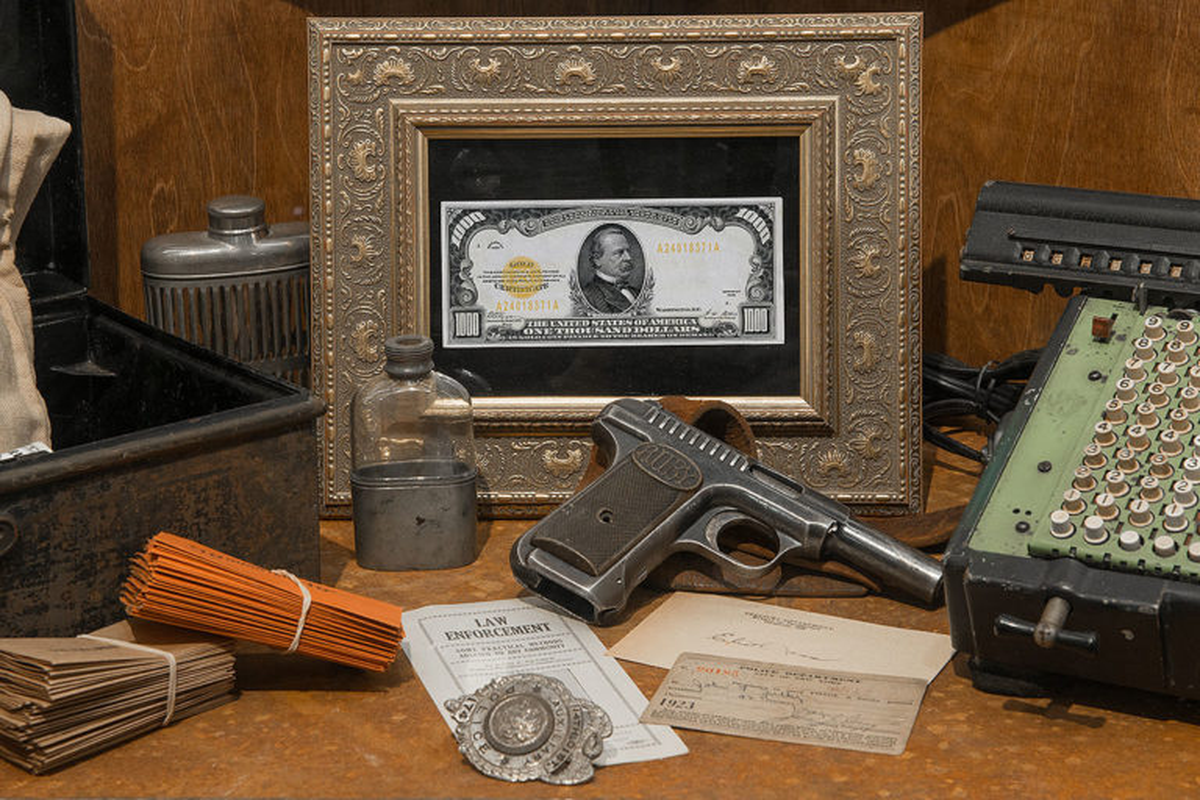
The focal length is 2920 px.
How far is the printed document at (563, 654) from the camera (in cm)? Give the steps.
Edge pixels: (418, 678), (681, 739)
True size: about 11.1 cm
Size in the image = sqrt((681 - 418)^2 + (739 - 678)^2) = 270 px
Depth = focal length * true size / size in the image = 2920 * 11.1 / 270 = 120.0 cm
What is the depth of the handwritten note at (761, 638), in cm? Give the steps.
Edge pixels: (621, 638), (954, 653)
True size: about 13.9 cm
Size in the image = sqrt((954 - 621)^2 + (653 - 638)^2) = 333 px
Depth = focal length * true size / size in the image = 2920 * 13.9 / 333 = 121.9 cm
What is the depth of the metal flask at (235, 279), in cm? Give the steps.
Edge pixels: (239, 194), (239, 363)
True size: about 7.7 cm
Size in the image = 363 - 194 = 169 px
Depth = focal length * true size / size in the image = 2920 * 7.7 / 169 = 133.0 cm
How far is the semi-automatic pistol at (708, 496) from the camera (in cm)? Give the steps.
Edge pixels: (602, 412), (941, 599)
True size: about 16.6 cm
Size in the image = sqrt((941 - 602)^2 + (599 - 412)^2) = 387 px
Depth = focal length * true size / size in the image = 2920 * 16.6 / 387 = 125.3 cm
